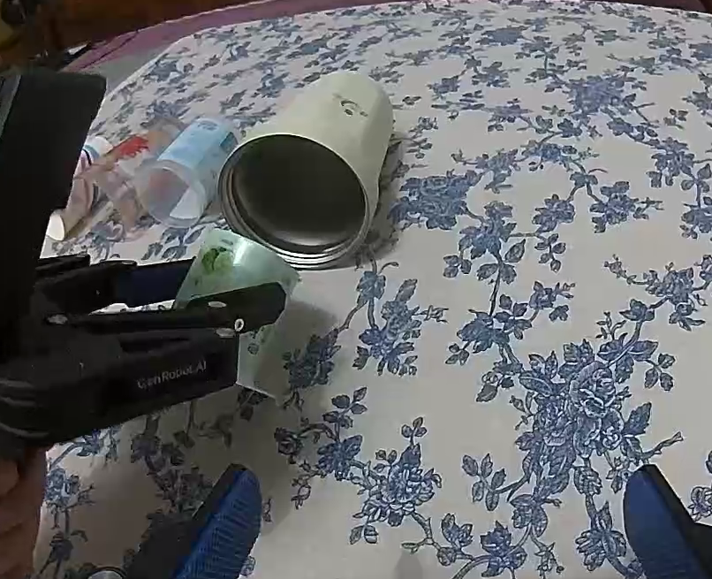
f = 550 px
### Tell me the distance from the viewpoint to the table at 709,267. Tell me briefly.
The table at 709,267 appears at a camera distance of 26.0 cm.

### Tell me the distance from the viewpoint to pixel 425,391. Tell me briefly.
Pixel 425,391 appears at a camera distance of 25.2 cm.

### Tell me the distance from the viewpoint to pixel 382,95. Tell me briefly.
Pixel 382,95 appears at a camera distance of 37.2 cm.

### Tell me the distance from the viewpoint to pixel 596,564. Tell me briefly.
Pixel 596,564 appears at a camera distance of 17.6 cm.

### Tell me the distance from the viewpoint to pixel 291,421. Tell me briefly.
Pixel 291,421 appears at a camera distance of 26.1 cm.

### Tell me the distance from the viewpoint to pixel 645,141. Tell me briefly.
Pixel 645,141 appears at a camera distance of 35.4 cm.

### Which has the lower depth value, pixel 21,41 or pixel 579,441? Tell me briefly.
In the comparison between pixel 21,41 and pixel 579,441, the closer to the camera is pixel 579,441.

